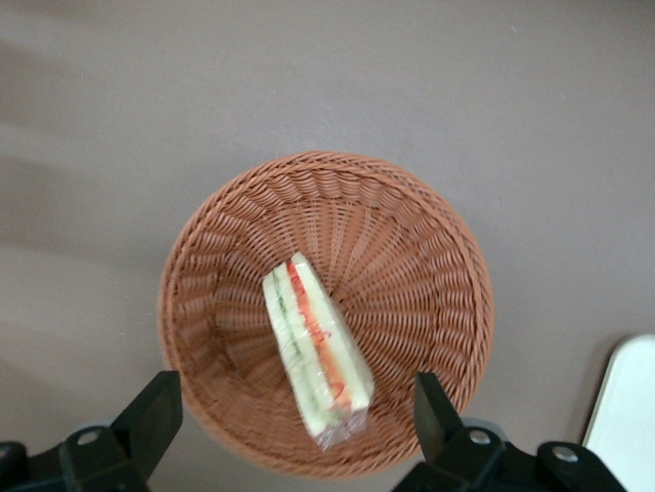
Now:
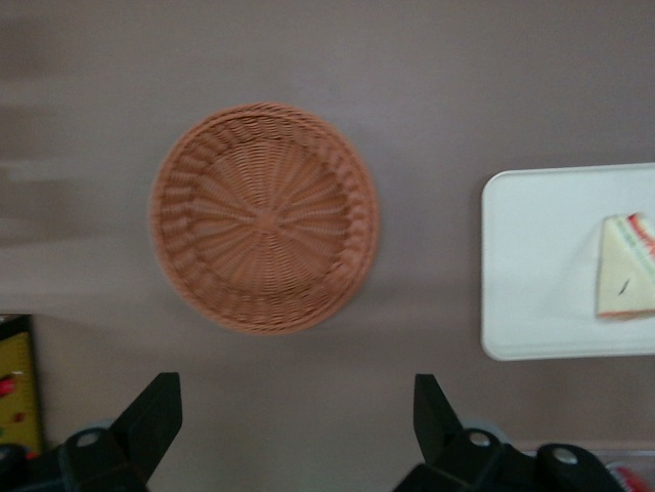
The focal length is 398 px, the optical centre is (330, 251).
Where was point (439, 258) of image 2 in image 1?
[529, 420]
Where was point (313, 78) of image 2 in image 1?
[443, 142]
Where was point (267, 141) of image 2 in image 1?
[358, 207]
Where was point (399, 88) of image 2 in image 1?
[549, 190]
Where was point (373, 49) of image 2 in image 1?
[531, 130]
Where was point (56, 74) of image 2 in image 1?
[94, 24]
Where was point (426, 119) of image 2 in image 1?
[570, 240]
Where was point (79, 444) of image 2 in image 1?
on the gripper
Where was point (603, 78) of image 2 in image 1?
out of view
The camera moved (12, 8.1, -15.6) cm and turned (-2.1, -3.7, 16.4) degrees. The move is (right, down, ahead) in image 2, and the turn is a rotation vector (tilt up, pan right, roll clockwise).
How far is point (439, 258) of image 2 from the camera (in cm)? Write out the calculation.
Same point in image 1: (529, 420)
Lens distortion: small
Without the rotation = (529, 420) rotated by (2.1, 3.7, -16.4) degrees = (599, 341)
Parallax in x = 599 - 439 = 160 px
Pixels from centre = 599 - 330 = 269 px
Depth = (focal length · move right - pixels from centre · move ahead) / parallax = (398 · 12 - 269 · (-15.6)) / 160 = (4776 - (-4196.4)) / 160 = 8972.4 / 160 = 56.1 cm
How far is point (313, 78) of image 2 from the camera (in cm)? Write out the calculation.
Same point in image 1: (443, 142)
Lens distortion: small
Without the rotation = (443, 142) rotated by (2.1, 3.7, -16.4) degrees = (434, 92)
Parallax in x = 434 - 313 = 121 px
Pixels from centre = 434 - 330 = 104 px
Depth = (focal length · move right - pixels from centre · move ahead) / parallax = (398 · 12 - 104 · (-15.6)) / 121 = (4776 - (-1622.4)) / 121 = 6398.4 / 121 = 52.9 cm
